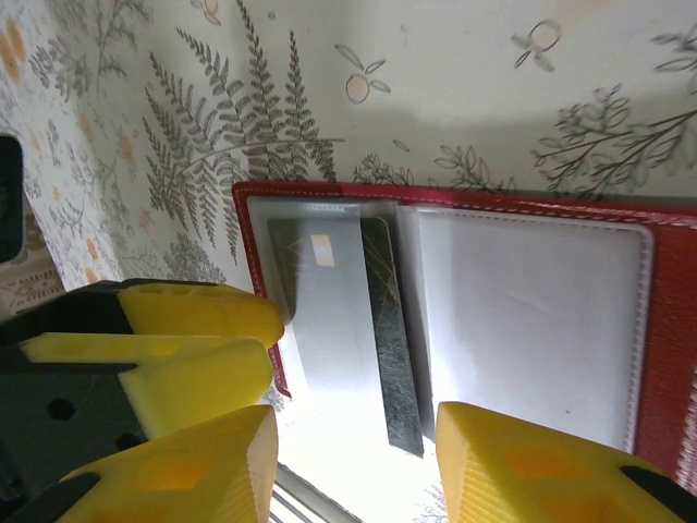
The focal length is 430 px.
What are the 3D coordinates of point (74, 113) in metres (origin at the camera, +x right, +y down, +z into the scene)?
(-0.185, -0.098, 0.281)

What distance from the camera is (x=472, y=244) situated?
0.108 m

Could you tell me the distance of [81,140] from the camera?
291mm

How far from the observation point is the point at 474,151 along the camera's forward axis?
0.348 ft

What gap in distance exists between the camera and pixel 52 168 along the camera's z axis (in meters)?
0.365

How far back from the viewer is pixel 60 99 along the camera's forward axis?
29.1 centimetres

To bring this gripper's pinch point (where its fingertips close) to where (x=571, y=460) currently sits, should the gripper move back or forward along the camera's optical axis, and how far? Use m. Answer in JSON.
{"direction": "back", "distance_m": 0.028}

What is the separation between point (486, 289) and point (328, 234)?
0.174 ft

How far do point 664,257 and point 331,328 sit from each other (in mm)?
105

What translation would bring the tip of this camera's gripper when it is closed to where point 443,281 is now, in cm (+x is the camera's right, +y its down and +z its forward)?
(2.4, -3.0, 2.4)

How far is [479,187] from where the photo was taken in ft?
0.356

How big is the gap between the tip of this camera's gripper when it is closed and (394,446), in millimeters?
75

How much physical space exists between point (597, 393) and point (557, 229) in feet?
0.133

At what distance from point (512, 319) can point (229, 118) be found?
13.0cm

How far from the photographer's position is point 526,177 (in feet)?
0.327

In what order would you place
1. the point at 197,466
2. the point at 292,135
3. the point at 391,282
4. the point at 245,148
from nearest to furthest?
1. the point at 197,466
2. the point at 391,282
3. the point at 292,135
4. the point at 245,148

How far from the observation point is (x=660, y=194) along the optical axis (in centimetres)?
8.3

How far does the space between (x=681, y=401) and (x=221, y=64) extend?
0.172 m

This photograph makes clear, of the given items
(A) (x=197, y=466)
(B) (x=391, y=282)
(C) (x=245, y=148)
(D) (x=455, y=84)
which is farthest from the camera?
(C) (x=245, y=148)

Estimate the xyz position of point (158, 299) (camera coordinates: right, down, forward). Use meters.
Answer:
(-0.074, 0.014, 0.162)

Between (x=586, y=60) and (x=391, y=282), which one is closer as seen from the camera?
(x=586, y=60)

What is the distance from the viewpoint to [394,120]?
118 millimetres

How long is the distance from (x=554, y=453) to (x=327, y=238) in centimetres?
9.0

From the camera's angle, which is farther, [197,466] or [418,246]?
[418,246]

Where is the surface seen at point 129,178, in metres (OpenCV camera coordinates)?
(-0.136, -0.051, 0.259)

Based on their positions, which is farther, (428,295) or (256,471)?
(428,295)

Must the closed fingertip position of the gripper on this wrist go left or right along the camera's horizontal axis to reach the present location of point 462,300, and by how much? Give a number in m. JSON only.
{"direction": "right", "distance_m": 0.029}
